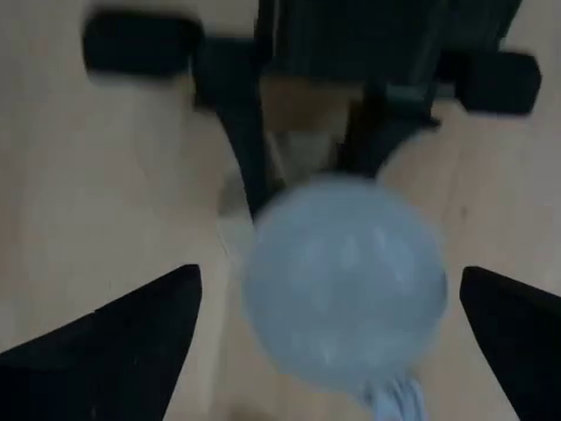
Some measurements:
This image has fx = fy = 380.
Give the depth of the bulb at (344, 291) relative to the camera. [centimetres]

about 11.0 centimetres

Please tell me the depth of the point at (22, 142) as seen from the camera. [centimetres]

about 22.7 centimetres

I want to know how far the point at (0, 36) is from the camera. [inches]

about 8.5 inches

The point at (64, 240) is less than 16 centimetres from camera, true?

no

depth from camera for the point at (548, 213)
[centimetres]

about 24.8 centimetres

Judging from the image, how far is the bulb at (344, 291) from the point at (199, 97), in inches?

about 3.8 inches

